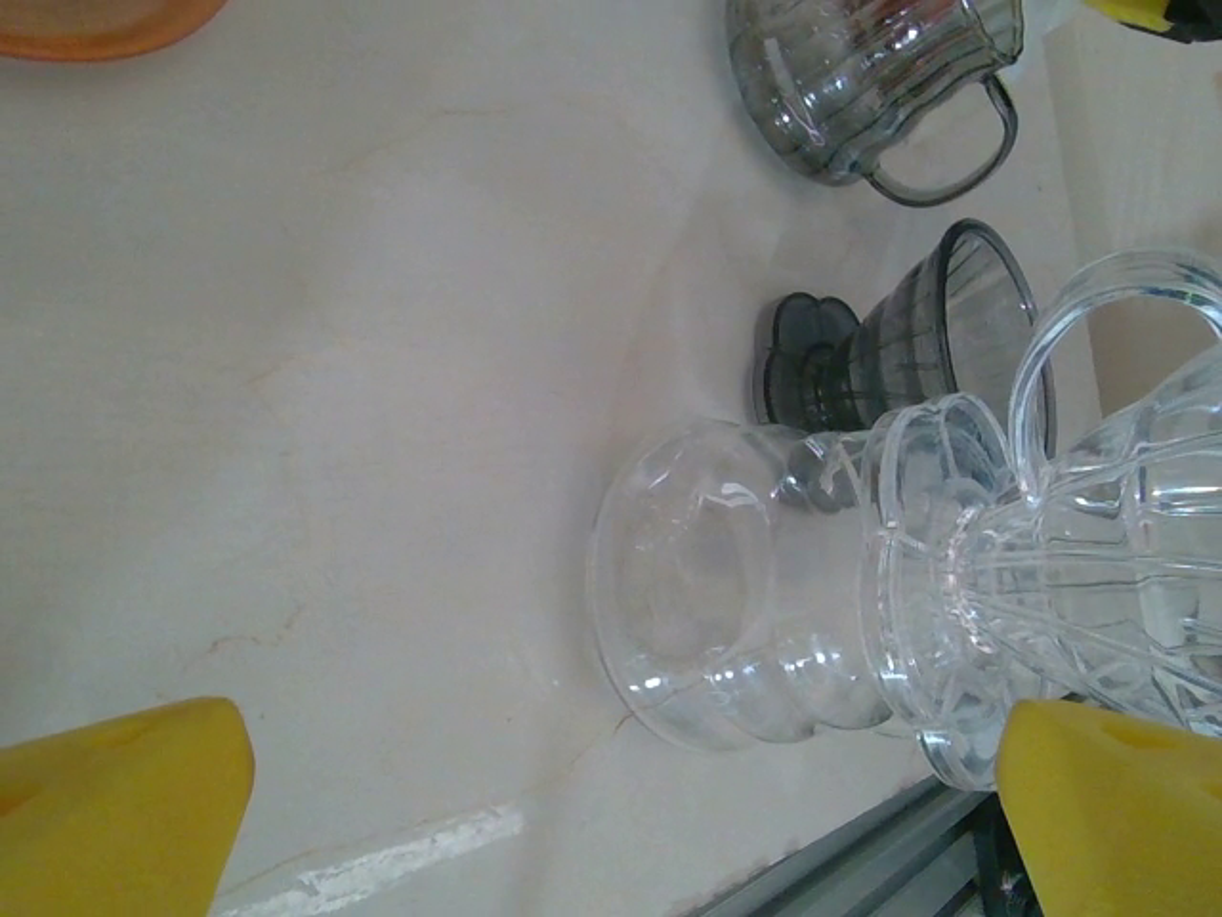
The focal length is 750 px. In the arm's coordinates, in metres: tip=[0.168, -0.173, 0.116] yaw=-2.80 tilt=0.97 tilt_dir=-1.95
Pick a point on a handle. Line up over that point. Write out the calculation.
Handle: pixel (892, 190)
Spot straight below the gripper: (296, 689)
Offset right in the picture ≈ 0.253 m
Offset up in the picture ≈ 0.219 m
Picture right, in the arm's axes = (cos(yaw), sin(yaw)) = (cos(-2.80), sin(-2.80)) = (-0.942, -0.335)
Picture up, in the arm's axes = (-sin(yaw), cos(yaw)) = (0.335, -0.942)
Move = offset right · picture right + offset up · picture up = 0.253 · (-0.942, -0.335) + 0.219 · (0.335, -0.942) = (-0.165, -0.291) m
Target = tip + move = (0.168, -0.173) + (-0.165, -0.291) = (0.003, -0.464) m
Length of the move = √((-0.165)² + (-0.291)²) = 0.335 m
Lined up before the move (within 0.02 m)? 0.335 ≥ 0.02, so no
